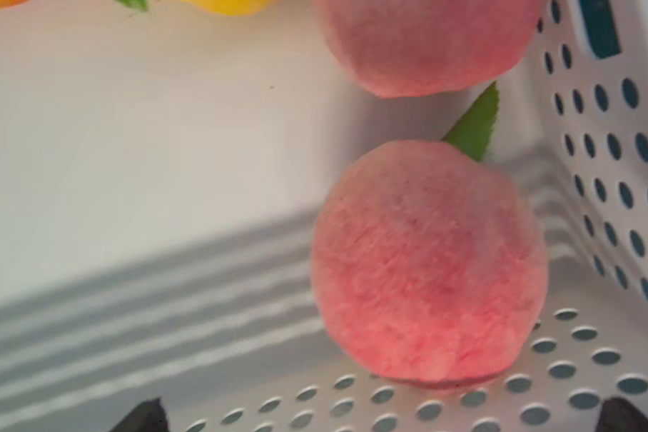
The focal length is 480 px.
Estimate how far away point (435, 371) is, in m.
0.141
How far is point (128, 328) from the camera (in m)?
0.201
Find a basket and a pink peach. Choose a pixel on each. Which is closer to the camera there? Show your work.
Basket: at (43, 261), depth ≈ 19.9 cm
Pink peach: at (429, 243), depth ≈ 13.6 cm
Comparison: 13.6 < 19.9
Closer to the camera: pink peach
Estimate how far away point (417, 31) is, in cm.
14.2
